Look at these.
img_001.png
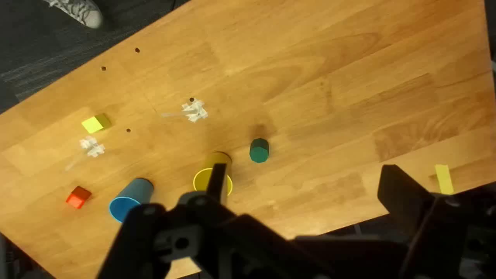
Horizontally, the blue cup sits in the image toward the left.
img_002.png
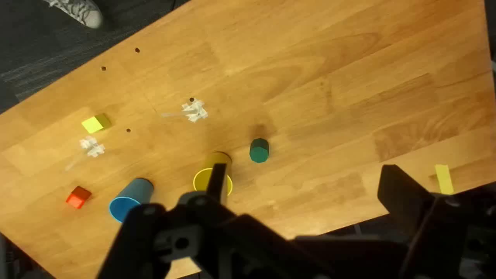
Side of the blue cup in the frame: left.
